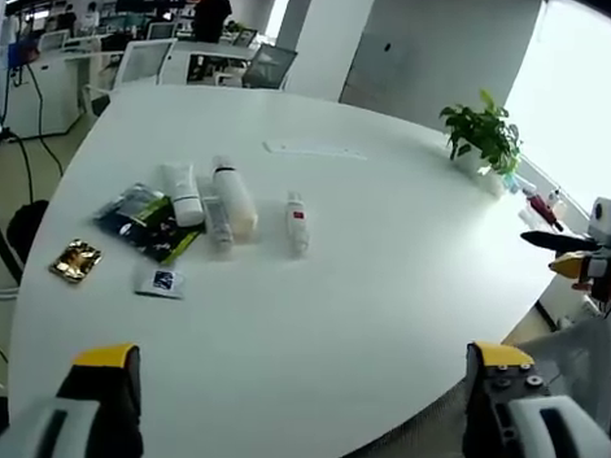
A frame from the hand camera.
Can you tell me which is farther away, the large white round-edged table located at (314, 315) or the white squeeze tube located at (187, 195)?
the white squeeze tube

Who's farther from the camera here, the small white sachet located at (160, 283) or the green potted plant located at (484, 140)?
the green potted plant

Checking: how far is the white cylindrical bottle located at (235, 200) from my camera right now?
~37.9 cm

Need depth of the gold foil packet located at (77, 260) from the camera.
~25.8 cm

From where this photo was taken, how far away is the spot at (127, 397)?
~6.4 cm

Camera-to-spot at (151, 135) range?
~54.1 cm

